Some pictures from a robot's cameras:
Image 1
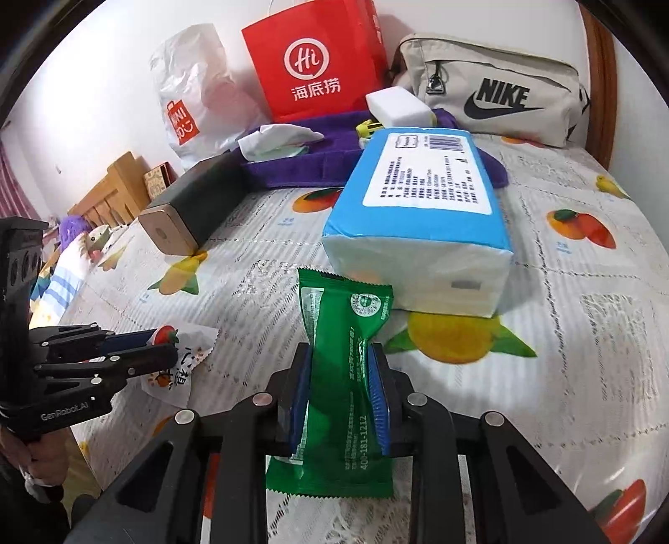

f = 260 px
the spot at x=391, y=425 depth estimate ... 0.07 metres
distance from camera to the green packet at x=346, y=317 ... 0.13 metres
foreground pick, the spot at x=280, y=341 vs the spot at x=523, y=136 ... the spot at x=280, y=341
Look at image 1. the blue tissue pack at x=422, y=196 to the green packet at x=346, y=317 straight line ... 0.07 metres
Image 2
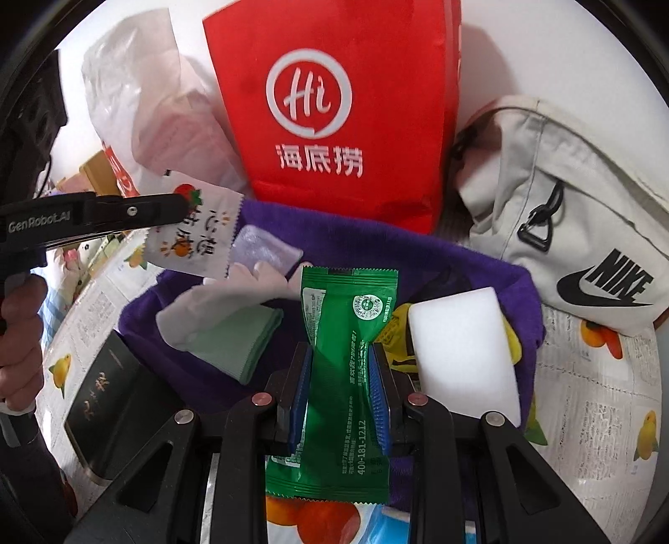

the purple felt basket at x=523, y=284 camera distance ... 0.18 metres
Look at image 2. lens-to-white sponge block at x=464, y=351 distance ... 0.11 metres
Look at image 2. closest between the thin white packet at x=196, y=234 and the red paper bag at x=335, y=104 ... the thin white packet
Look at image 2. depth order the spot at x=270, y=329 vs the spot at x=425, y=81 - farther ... the spot at x=270, y=329
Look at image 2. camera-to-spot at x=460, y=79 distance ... 0.19 metres
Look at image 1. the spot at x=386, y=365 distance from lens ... 0.10 metres
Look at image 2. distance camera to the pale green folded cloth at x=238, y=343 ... 0.19 metres
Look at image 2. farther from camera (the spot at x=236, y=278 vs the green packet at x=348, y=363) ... the spot at x=236, y=278
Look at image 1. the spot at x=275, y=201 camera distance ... 0.27 metres
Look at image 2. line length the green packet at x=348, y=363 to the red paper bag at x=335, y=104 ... 0.19 metres
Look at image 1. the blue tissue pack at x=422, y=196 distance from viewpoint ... 0.12 metres
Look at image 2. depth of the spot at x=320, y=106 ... 0.18 metres
